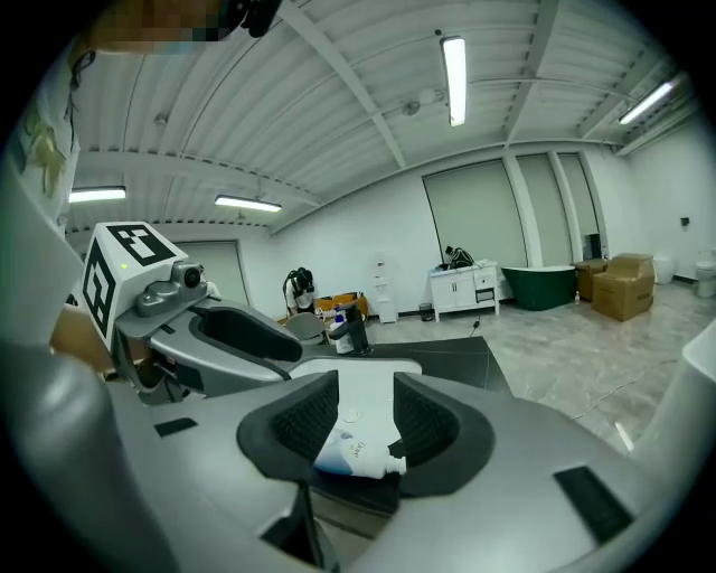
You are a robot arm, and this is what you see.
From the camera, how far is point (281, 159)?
79.2 inches
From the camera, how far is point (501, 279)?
93.3 inches
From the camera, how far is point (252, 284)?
148.4 inches
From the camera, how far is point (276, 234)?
166.9 inches
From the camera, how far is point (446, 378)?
13.6 inches
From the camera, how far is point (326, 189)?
129.4 inches
